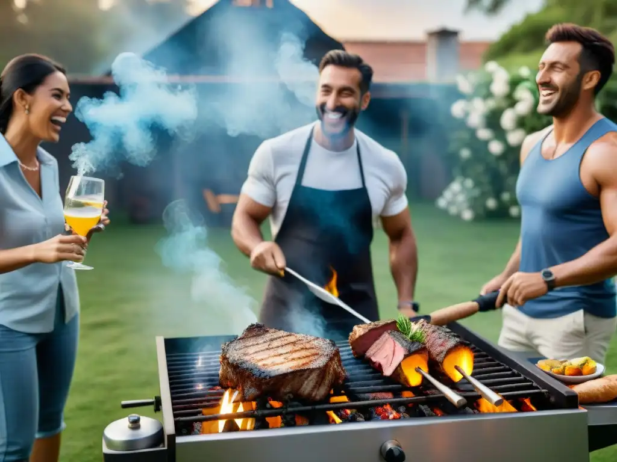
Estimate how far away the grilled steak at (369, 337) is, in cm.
298.2
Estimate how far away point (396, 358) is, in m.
2.719
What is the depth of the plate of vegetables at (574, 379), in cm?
279.1
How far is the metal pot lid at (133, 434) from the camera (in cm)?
222.7
